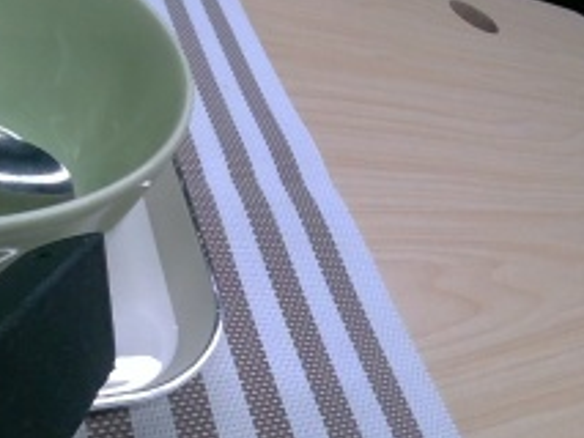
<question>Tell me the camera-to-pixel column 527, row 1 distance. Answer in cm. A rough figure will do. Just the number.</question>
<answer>62</answer>
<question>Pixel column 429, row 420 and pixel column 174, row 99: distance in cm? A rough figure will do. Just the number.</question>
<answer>13</answer>
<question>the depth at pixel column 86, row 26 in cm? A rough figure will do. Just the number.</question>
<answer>18</answer>
